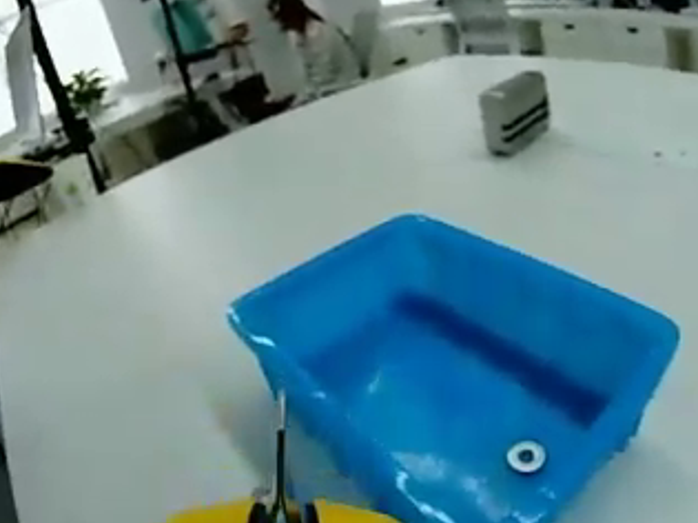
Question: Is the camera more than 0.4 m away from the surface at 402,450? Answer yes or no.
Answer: no

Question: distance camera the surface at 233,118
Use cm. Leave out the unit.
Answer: 226.3

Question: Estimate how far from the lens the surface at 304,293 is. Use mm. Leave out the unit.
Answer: 236

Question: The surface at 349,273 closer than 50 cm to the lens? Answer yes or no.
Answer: yes

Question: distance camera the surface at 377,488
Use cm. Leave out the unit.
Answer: 14.9

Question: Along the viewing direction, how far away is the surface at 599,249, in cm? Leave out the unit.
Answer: 28.8

